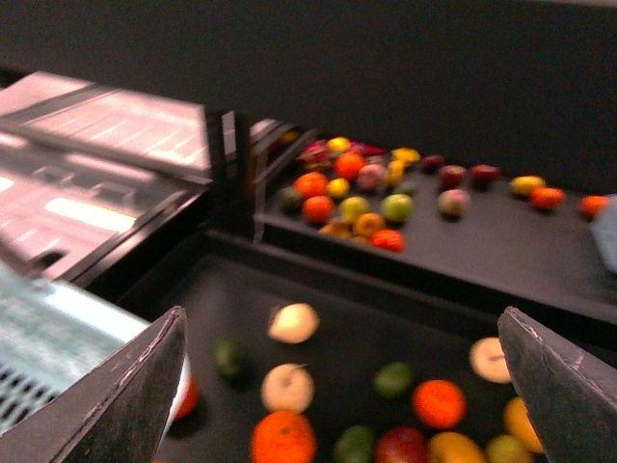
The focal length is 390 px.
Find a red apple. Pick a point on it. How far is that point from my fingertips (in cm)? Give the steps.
Where the fingertips would meet: pixel (338, 322), depth ≈ 10.0 cm
Red apple: pixel (401, 444), depth ≈ 58.1 cm
Forward = object depth − fingertip depth = 58.1 − 10.0 = 48.1 cm
Right of the fingertips ≈ 13.4 cm
Down from the fingertips ≈ 29.6 cm
Total distance = √(forward² + right² + down²) = √(48.1² + 13.4² + 29.6²) = 58.0 cm
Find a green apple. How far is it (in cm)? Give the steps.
Position in the image: (397, 206)
Edge pixels: (382, 208), (412, 208)
Apparent size = 412 − 382 = 30 px
True size ≈ 9.0 cm
Distance = focal length × true size ÷ apparent size = 390 × 9.0 ÷ 30 = 117.0 cm
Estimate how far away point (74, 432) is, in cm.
6.1
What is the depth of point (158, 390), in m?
0.085
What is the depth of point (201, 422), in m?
0.658
